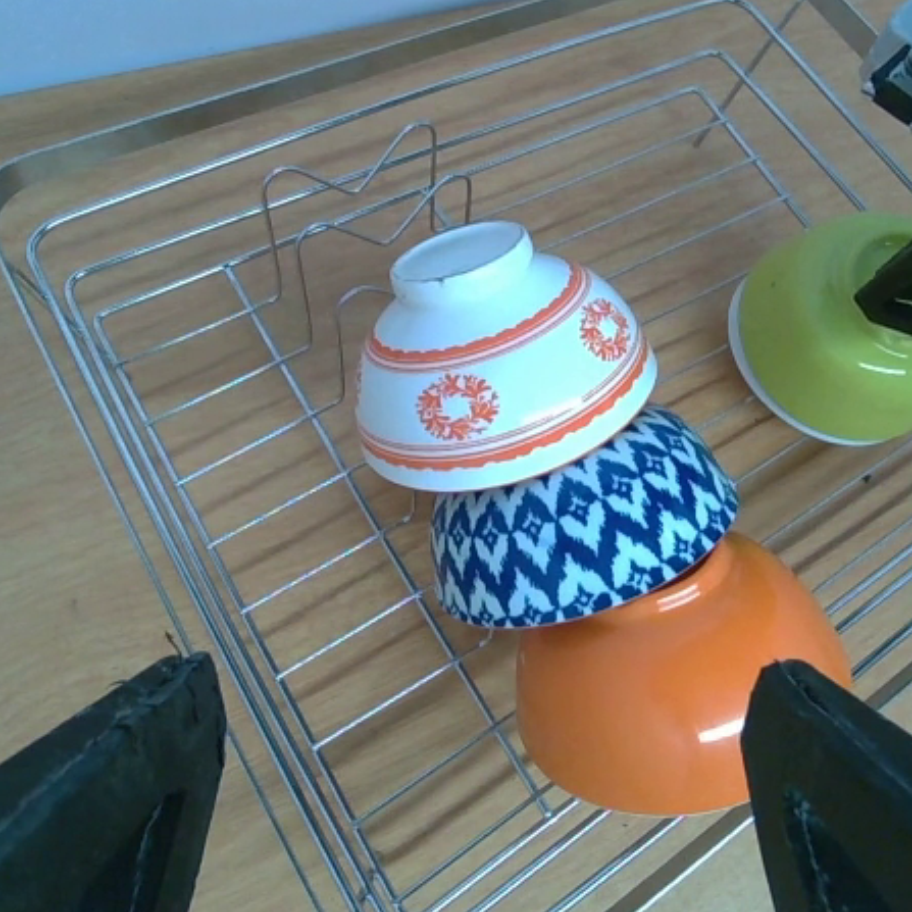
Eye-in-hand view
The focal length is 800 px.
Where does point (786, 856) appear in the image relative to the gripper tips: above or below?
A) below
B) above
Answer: A) below
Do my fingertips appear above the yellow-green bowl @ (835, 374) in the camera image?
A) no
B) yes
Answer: A) no
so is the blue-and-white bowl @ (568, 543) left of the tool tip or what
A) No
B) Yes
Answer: A) No
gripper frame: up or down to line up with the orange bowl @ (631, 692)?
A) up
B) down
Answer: B) down
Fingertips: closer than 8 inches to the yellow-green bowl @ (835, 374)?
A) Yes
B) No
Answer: B) No
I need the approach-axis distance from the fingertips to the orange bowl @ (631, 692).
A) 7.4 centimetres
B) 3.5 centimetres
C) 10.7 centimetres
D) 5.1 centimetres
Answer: C) 10.7 centimetres
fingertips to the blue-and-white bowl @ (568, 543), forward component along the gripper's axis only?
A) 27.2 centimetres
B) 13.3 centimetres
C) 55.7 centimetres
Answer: B) 13.3 centimetres
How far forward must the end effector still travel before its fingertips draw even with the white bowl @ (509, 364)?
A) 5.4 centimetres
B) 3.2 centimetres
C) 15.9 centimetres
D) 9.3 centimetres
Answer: C) 15.9 centimetres
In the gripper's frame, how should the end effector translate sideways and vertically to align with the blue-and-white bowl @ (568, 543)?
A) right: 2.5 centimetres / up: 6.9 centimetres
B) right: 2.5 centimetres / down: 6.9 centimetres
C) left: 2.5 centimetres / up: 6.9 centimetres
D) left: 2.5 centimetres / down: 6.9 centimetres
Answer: B) right: 2.5 centimetres / down: 6.9 centimetres
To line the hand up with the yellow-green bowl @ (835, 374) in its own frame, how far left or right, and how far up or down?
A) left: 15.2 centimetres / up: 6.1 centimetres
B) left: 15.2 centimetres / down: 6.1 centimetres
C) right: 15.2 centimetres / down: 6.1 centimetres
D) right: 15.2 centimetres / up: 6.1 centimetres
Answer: C) right: 15.2 centimetres / down: 6.1 centimetres
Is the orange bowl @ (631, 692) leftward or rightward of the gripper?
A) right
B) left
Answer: A) right
